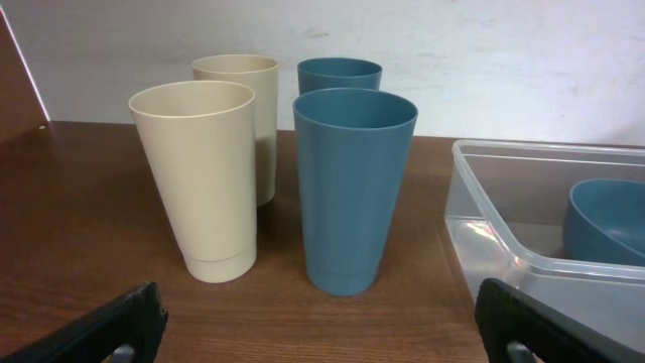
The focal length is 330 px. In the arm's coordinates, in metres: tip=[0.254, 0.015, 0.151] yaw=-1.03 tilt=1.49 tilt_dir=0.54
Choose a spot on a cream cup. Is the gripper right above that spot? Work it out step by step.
Cream cup: at (202, 182)
Going straight down, the gripper lands: below the picture
Error right in the picture ≈ -0.087 m
Error up in the picture ≈ 0.141 m
Picture right, in the arm's axes = (cos(yaw), sin(yaw)) = (cos(-1.03), sin(-1.03)) = (0.515, -0.857)
Picture up, in the arm's axes = (-sin(yaw), cos(yaw)) = (0.857, 0.515)
Move = error right × picture right + error up × picture up = -0.087 × (0.515, -0.857) + 0.141 × (0.857, 0.515) = (0.076, 0.147) m
New position = tip + move = (0.254, 0.015) + (0.076, 0.147) = (0.330, 0.162) m
Distance to move = √(0.076² + 0.147²) = 0.165 m
Lined up (within 0.02 m)? 0.165 ≥ 0.02, so no
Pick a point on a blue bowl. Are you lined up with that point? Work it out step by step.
Blue bowl: at (612, 216)
Going straight down, the gripper lands: below the picture
Error right in the picture ≈ 0.325 m
Error up in the picture ≈ 0.224 m
Picture right, in the arm's axes = (cos(yaw), sin(yaw)) = (cos(-1.03), sin(-1.03)) = (0.515, -0.857)
Picture up, in the arm's axes = (-sin(yaw), cos(yaw)) = (0.857, 0.515)
Move = error right × picture right + error up × picture up = 0.325 × (0.515, -0.857) + 0.224 × (0.857, 0.515) = (0.359, -0.163) m
New position = tip + move = (0.254, 0.015) + (0.359, -0.163) = (0.613, -0.148) m
Distance to move = √(0.359² + (-0.163)²) = 0.394 m
Lined up (within 0.02 m)? 0.394 ≥ 0.02, so no
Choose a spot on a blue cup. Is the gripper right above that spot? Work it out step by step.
Blue cup: at (352, 187)
Going straight down, the gripper lands: below the picture
Error right in the picture ≈ 0.021 m
Error up in the picture ≈ 0.127 m
Picture right, in the arm's axes = (cos(yaw), sin(yaw)) = (cos(-1.03), sin(-1.03)) = (0.515, -0.857)
Picture up, in the arm's axes = (-sin(yaw), cos(yaw)) = (0.857, 0.515)
Move = error right × picture right + error up × picture up = 0.021 × (0.515, -0.857) + 0.127 × (0.857, 0.515) = (0.120, 0.047) m
New position = tip + move = (0.254, 0.015) + (0.120, 0.047) = (0.374, 0.062) m
Distance to move = √(0.120² + 0.047²) = 0.129 m
Lined up (within 0.02 m)? 0.129 ≥ 0.02, so no
